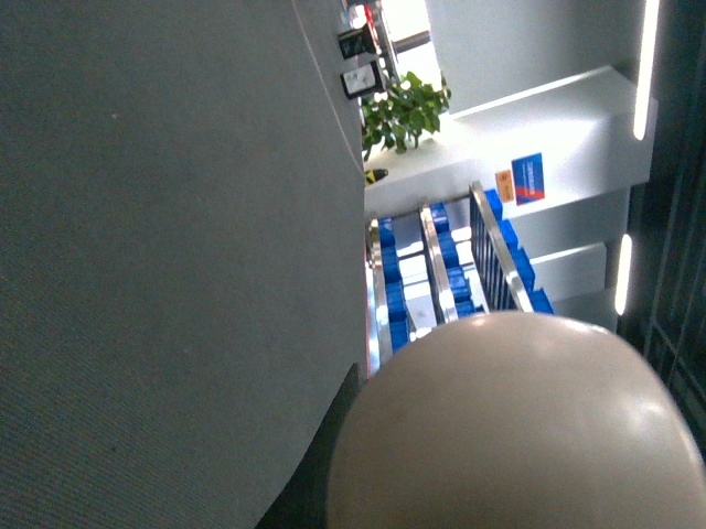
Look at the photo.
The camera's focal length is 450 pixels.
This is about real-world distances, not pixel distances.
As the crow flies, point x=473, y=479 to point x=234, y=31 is 714 mm.
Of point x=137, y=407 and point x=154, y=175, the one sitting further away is point x=154, y=175.
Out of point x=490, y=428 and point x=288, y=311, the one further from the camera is point x=288, y=311.
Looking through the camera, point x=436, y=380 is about 83 mm away.
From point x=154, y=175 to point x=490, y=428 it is 351 mm.
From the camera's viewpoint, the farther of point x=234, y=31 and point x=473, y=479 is point x=234, y=31.
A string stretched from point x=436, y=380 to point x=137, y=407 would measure 254 mm.
